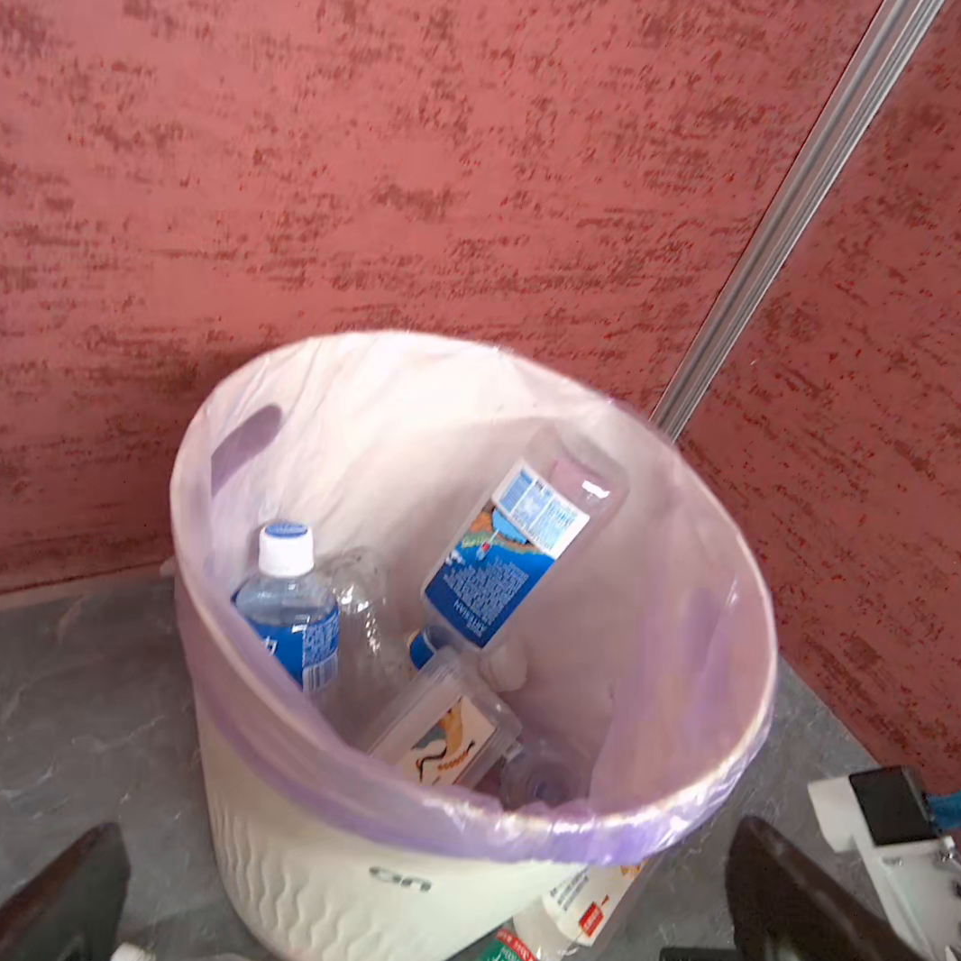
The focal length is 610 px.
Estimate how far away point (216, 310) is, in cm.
43.8
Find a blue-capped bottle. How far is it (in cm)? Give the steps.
Position in the image: (284, 599)
Edge pixels: (260, 532), (320, 699)
Span in pixels = sqrt((320 - 260)^2 + (699 - 532)^2) = 177 px
True span: about 10.0 cm
Depth = focal length * true span / span in pixels = 610 * 10.0 / 177 = 34.5 cm
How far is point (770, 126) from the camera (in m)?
0.582
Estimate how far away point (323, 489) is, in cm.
38.9
